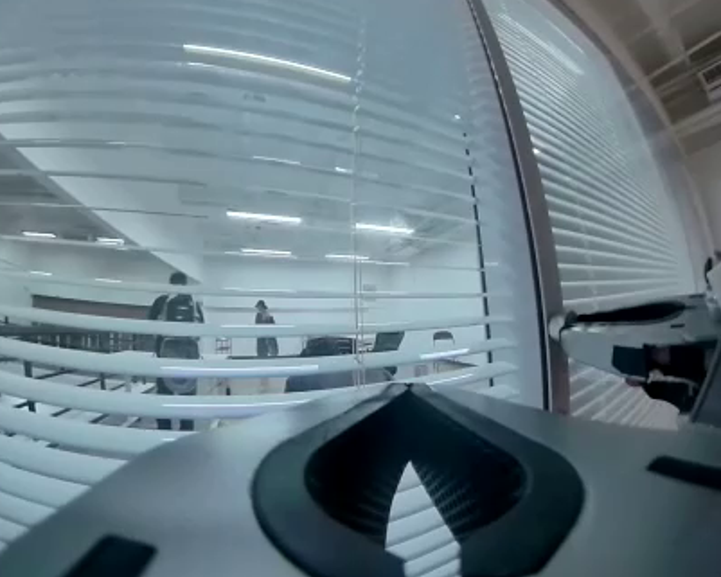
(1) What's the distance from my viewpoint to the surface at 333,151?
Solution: 0.185 m
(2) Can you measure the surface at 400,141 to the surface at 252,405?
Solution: 0.218 m
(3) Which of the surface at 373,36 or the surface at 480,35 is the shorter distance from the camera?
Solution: the surface at 373,36
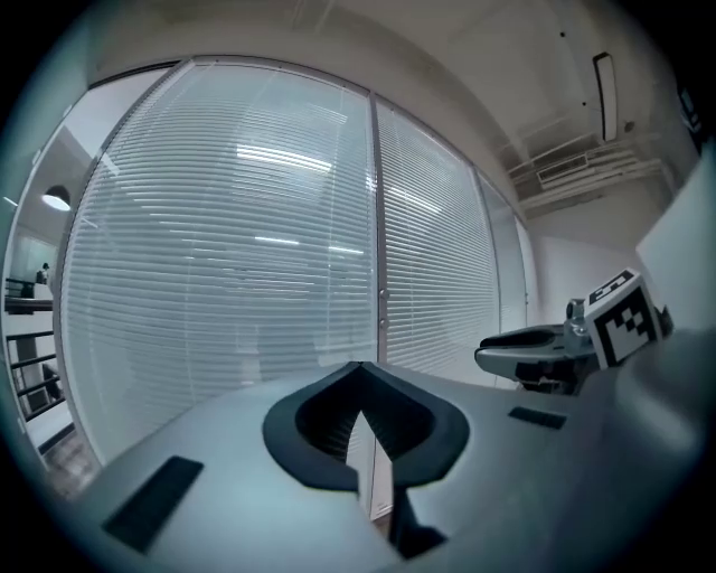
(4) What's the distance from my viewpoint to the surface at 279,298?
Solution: 0.405 m
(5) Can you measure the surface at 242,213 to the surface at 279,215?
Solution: 0.100 m
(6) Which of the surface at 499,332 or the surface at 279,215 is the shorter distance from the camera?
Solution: the surface at 279,215
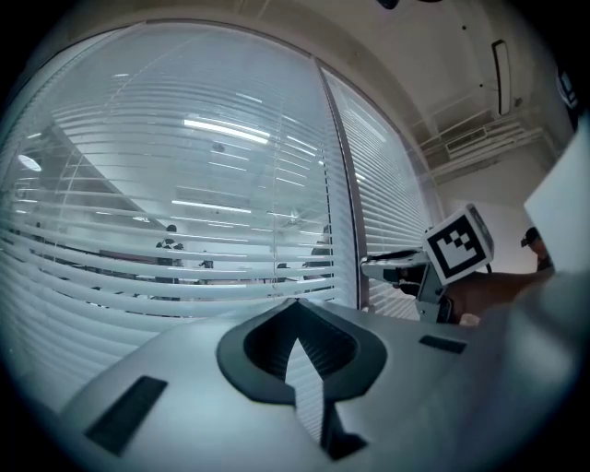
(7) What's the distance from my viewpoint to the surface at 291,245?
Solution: 0.213 m
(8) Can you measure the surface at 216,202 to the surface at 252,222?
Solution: 0.058 m
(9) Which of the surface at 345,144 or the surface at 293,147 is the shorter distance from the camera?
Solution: the surface at 293,147
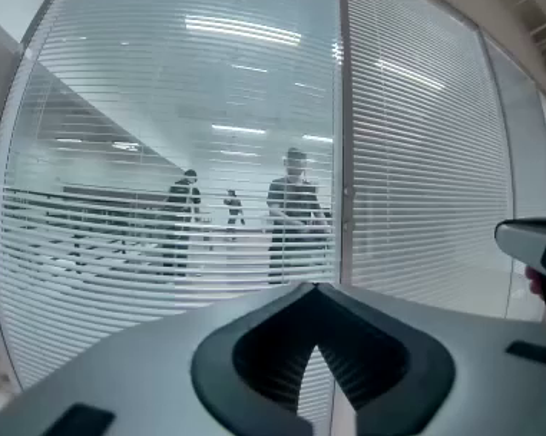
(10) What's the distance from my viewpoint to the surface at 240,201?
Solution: 0.516 m
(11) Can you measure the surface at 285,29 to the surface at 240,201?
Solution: 0.519 m
